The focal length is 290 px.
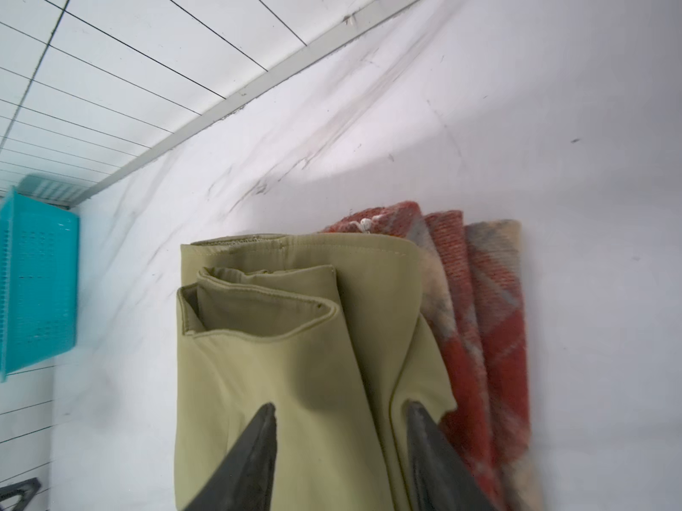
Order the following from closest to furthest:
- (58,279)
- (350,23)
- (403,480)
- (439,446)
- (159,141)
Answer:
1. (439,446)
2. (403,480)
3. (350,23)
4. (159,141)
5. (58,279)

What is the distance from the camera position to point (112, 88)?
1.070ft

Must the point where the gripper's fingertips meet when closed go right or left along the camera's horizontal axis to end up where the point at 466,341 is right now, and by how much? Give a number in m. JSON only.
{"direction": "right", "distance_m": 0.059}

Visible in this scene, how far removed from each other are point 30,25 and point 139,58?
0.257 ft

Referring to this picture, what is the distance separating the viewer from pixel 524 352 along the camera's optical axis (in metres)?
0.135

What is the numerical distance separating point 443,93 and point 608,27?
0.079 m

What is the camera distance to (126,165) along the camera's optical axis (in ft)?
1.651

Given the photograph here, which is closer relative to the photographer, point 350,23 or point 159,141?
point 350,23

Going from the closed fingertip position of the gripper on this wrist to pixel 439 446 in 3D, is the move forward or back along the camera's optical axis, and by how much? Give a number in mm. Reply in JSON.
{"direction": "back", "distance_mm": 22}

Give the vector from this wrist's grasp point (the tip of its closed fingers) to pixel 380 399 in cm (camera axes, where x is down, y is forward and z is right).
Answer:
(0.4, 2.2, 1.6)

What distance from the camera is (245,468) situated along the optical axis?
6.8 centimetres

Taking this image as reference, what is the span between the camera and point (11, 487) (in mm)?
360

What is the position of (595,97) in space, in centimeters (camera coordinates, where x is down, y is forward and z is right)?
(-7.3, 14.1, 12.6)

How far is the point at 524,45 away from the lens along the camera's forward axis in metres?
0.159

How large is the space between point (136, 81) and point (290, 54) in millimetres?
180

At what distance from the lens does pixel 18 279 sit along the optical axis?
54.2 cm

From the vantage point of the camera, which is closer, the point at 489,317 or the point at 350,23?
the point at 489,317

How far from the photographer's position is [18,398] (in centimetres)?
69.0

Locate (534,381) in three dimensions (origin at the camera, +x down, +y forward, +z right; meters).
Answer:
(0.061, 0.149, 0.100)

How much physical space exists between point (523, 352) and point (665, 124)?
113 mm

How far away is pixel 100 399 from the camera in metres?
0.506

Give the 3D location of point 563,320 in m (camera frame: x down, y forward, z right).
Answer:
(0.030, 0.143, 0.112)

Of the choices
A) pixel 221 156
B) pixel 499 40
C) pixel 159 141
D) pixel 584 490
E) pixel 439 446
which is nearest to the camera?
pixel 439 446

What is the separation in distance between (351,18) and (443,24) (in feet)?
0.286

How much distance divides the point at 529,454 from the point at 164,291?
415 millimetres

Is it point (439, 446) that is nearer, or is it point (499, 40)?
point (439, 446)

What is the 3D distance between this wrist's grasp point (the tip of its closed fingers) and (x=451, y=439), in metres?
0.068
